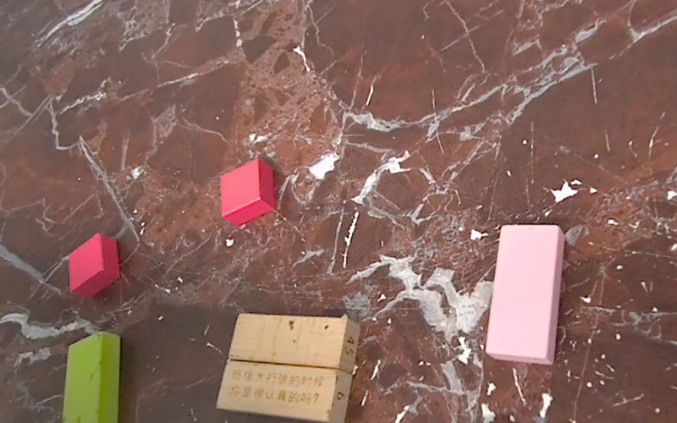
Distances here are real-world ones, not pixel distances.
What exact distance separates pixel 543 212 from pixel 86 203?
0.36 m

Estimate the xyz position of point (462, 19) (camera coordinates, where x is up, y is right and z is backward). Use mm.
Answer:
(113, 80, -359)

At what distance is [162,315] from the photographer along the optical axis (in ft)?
1.32

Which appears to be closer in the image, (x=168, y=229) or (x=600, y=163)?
(x=600, y=163)

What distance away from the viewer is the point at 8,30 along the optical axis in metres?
0.69

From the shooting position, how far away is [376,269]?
32.3 cm

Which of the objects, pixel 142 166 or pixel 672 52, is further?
pixel 142 166

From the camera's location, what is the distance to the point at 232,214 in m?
0.39

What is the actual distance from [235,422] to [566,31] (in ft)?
0.92

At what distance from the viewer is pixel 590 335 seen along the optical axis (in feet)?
0.80

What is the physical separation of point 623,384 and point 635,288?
4.1 cm

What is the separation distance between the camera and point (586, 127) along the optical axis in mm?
283

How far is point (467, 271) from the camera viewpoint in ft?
0.95

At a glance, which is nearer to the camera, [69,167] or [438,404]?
[438,404]

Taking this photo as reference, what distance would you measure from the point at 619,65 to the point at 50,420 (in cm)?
41.7

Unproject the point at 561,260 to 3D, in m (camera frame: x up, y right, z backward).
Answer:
(-0.022, 0.107, -0.257)

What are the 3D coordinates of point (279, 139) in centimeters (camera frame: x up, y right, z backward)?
(4.4, -3.5, -40.7)

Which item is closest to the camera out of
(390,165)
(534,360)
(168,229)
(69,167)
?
(534,360)

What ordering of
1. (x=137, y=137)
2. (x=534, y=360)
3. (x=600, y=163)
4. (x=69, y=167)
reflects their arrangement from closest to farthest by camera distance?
(x=534, y=360) < (x=600, y=163) < (x=137, y=137) < (x=69, y=167)

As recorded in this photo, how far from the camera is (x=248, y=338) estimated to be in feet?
1.10

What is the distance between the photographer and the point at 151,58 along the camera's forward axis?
1.734 ft

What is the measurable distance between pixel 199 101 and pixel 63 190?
141mm

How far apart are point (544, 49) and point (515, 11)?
0.117 feet
